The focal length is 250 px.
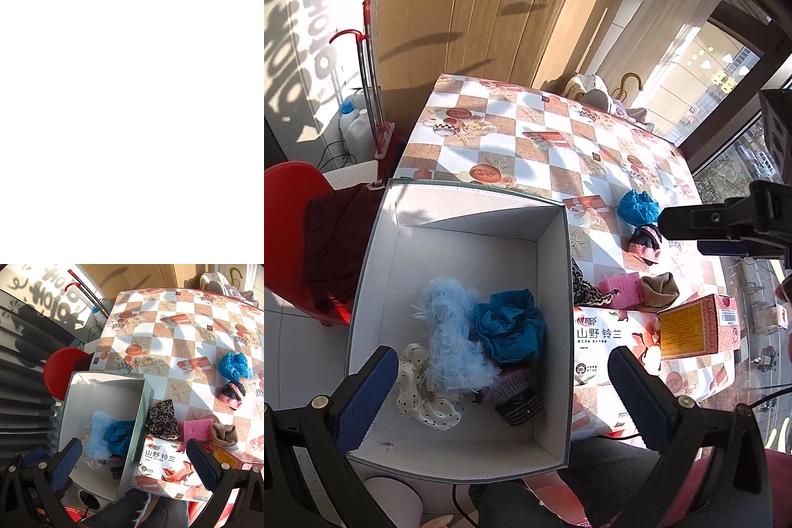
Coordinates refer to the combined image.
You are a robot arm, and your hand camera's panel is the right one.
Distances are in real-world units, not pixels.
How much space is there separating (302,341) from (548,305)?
0.914 meters

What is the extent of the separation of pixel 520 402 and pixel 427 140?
438 mm

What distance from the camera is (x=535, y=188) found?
16.46 inches

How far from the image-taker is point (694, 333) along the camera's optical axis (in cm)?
27.8

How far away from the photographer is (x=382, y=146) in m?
0.752

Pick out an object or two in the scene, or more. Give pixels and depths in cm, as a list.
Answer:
- white box (551, 284): 29.7 cm
- blue cloth (510, 327): 26.1 cm

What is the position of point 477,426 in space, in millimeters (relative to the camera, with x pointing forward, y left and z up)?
(248, 56, -194)

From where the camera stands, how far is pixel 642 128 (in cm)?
66.2

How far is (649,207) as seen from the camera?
1.437ft

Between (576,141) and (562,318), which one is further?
(576,141)

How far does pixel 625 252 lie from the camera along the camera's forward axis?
429 mm

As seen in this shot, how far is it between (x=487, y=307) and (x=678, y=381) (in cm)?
38.1

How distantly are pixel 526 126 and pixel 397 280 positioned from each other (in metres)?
0.404

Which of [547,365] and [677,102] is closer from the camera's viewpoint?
[547,365]

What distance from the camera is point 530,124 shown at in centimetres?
48.4

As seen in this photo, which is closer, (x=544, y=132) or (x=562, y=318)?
(x=562, y=318)

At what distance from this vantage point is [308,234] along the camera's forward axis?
1.433ft

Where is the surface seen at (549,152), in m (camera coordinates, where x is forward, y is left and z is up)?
(0.463, -0.046, 0.222)
